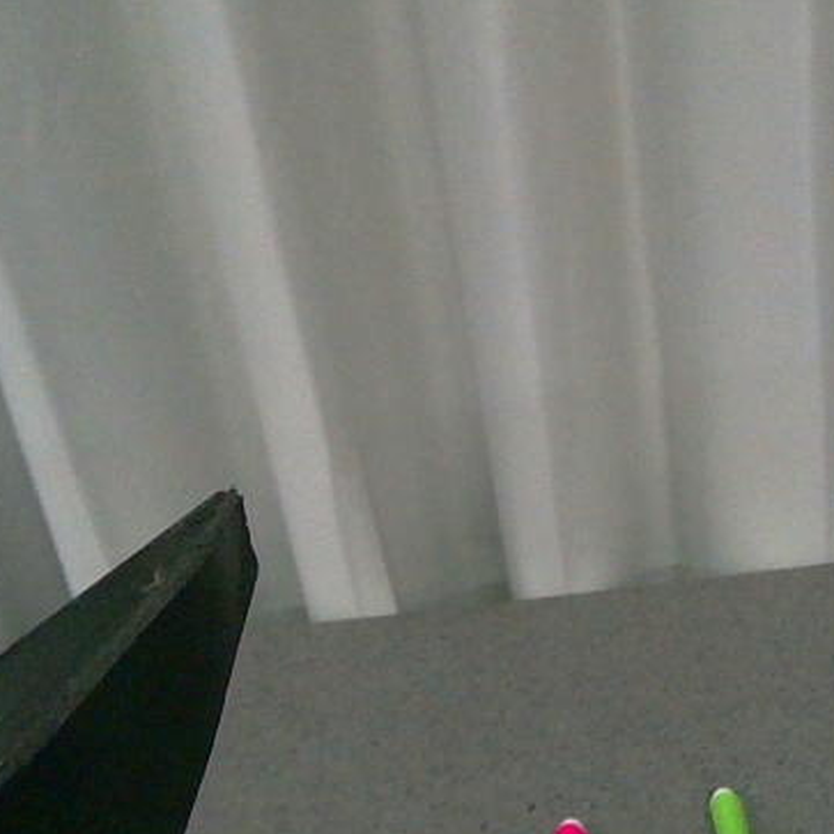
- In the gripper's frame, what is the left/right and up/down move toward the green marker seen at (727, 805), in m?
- It's 0.084 m right and 0.356 m down.
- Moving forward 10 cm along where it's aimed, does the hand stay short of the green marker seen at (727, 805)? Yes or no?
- Yes
